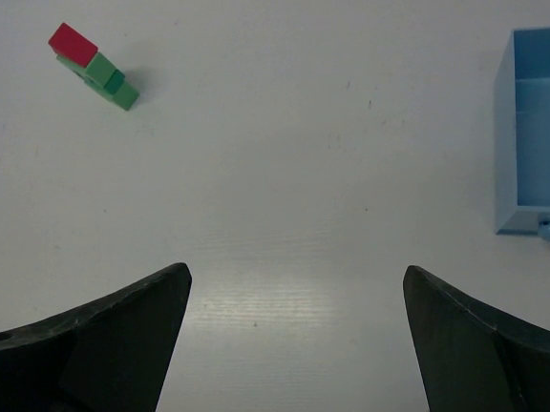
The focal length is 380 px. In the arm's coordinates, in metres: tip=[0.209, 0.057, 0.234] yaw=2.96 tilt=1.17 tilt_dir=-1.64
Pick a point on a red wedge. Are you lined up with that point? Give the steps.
Red wedge: at (73, 44)
Going straight down, the gripper lands at: (365, 311)
Error right in the image ~ -0.308 m
Error up in the image ~ 0.293 m
Image right, in the arm's axes = (cos(yaw), sin(yaw)) = (cos(2.96), sin(2.96)) = (-0.984, 0.181)
Image up, in the arm's axes = (-sin(yaw), cos(yaw)) = (-0.181, -0.984)
Move = error right * image right + error up * image up = -0.308 * (-0.984, 0.181) + 0.293 * (-0.181, -0.984) = (0.250, -0.344) m
Target = tip + move = (0.209, 0.057) + (0.250, -0.344) = (0.459, -0.287) m
Length of the move = sqrt(0.250**2 + (-0.344)**2) = 0.425 m
Lined up (within 0.02 m)? 0.425 >= 0.02, so no
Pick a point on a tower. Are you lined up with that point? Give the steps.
Tower: at (95, 67)
Going straight down, the gripper lands at: (365, 311)
Error right in the image ~ -0.295 m
Error up in the image ~ 0.277 m
Image right, in the arm's axes = (cos(yaw), sin(yaw)) = (cos(2.96), sin(2.96)) = (-0.984, 0.181)
Image up, in the arm's axes = (-sin(yaw), cos(yaw)) = (-0.181, -0.984)
Move = error right * image right + error up * image up = -0.295 * (-0.984, 0.181) + 0.277 * (-0.181, -0.984) = (0.240, -0.326) m
Target = tip + move = (0.209, 0.057) + (0.240, -0.326) = (0.449, -0.269) m
Length of the move = sqrt(0.240**2 + (-0.326)**2) = 0.405 m
Lined up (within 0.02 m)? 0.405 >= 0.02, so no
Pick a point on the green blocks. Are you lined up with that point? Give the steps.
Green blocks: at (110, 79)
Going straight down, the gripper lands at: (365, 311)
Error right in the image ~ -0.295 m
Error up in the image ~ 0.276 m
Image right, in the arm's axes = (cos(yaw), sin(yaw)) = (cos(2.96), sin(2.96)) = (-0.984, 0.181)
Image up, in the arm's axes = (-sin(yaw), cos(yaw)) = (-0.181, -0.984)
Move = error right * image right + error up * image up = -0.295 * (-0.984, 0.181) + 0.276 * (-0.181, -0.984) = (0.240, -0.325) m
Target = tip + move = (0.209, 0.057) + (0.240, -0.325) = (0.449, -0.268) m
Length of the move = sqrt(0.240**2 + (-0.325)**2) = 0.404 m
Lined up (within 0.02 m)? 0.404 >= 0.02, so no
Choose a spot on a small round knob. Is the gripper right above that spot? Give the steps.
Small round knob: at (549, 229)
Going straight down, the gripper lands at: (365, 311)
Error right in the image ~ 0.155 m
Error up in the image ~ 0.060 m
Image right, in the arm's axes = (cos(yaw), sin(yaw)) = (cos(2.96), sin(2.96)) = (-0.984, 0.181)
Image up, in the arm's axes = (-sin(yaw), cos(yaw)) = (-0.181, -0.984)
Move = error right * image right + error up * image up = 0.155 * (-0.984, 0.181) + 0.060 * (-0.181, -0.984) = (-0.163, -0.031) m
Target = tip + move = (0.209, 0.057) + (-0.163, -0.031) = (0.046, 0.026) m
Length of the move = sqrt((-0.163)**2 + (-0.031)**2) = 0.166 m
Lined up (within 0.02 m)? 0.166 >= 0.02, so no
